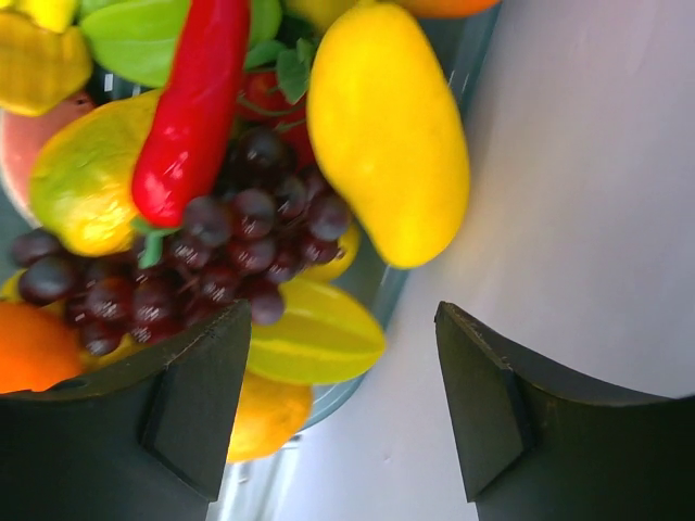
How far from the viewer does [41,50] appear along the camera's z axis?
0.615ft

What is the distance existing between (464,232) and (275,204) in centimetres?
10.0

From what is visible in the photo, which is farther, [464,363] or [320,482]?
[320,482]

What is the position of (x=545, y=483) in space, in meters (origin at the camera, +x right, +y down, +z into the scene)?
(0.032, 0.037, 0.069)

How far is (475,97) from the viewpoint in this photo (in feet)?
0.728

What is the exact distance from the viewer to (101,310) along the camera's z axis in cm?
19.3

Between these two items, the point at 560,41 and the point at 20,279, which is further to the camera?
the point at 20,279

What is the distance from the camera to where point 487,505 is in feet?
0.309

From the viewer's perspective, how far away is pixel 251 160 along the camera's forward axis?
0.182 meters

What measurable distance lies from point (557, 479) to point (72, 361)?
21.2cm

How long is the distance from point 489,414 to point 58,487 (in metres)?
0.079

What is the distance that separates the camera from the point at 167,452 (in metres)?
0.082

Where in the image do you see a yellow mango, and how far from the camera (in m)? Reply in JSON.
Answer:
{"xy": [380, 142], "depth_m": 0.170}

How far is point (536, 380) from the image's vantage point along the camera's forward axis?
78 mm

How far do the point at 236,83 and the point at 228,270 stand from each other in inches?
3.07

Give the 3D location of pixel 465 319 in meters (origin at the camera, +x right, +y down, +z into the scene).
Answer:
(0.033, 0.017, 0.122)

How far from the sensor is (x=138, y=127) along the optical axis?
185 millimetres

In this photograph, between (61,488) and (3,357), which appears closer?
(61,488)
